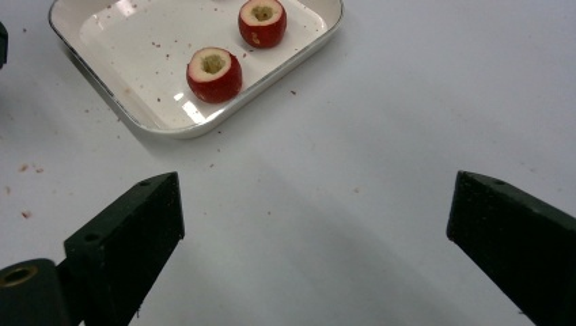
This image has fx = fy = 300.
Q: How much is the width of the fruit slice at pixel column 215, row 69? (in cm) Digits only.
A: 2.9
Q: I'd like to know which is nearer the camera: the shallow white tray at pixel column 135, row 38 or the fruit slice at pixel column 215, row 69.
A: fruit slice
